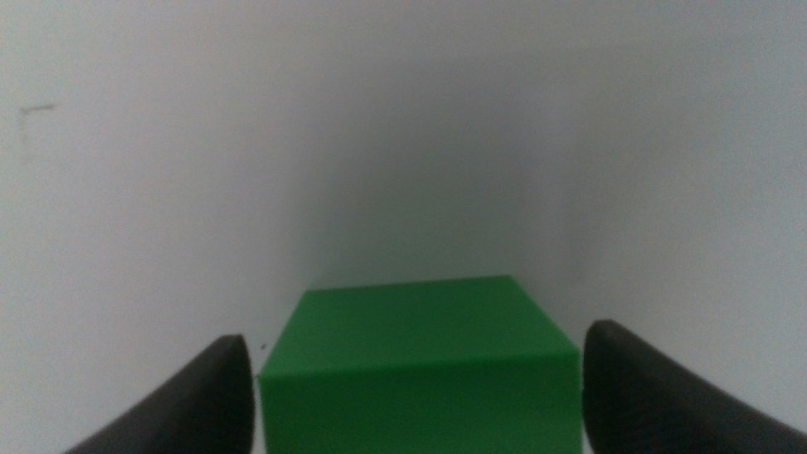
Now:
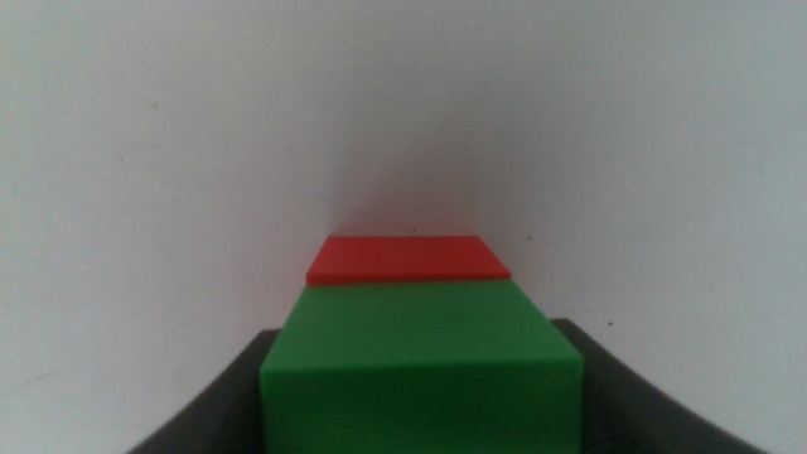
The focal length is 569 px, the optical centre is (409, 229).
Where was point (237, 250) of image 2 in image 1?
out of view
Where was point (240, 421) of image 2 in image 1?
on the gripper
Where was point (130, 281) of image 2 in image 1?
out of view
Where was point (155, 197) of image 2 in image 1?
out of view
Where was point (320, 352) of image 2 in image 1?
on the gripper
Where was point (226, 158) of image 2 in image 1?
out of view
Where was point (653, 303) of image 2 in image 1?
out of view
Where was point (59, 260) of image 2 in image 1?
out of view
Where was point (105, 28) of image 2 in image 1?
out of view
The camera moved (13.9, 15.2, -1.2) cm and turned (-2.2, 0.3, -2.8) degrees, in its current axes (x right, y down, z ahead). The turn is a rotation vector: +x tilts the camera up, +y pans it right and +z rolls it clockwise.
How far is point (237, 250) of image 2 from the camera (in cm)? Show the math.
Match in image 1: out of view, so can't triangulate
Estimated depth ≈ 17.9 cm
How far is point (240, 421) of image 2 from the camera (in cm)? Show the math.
Match in image 1: it moves with the camera, so can't triangulate
Estimated depth ≈ 8.7 cm
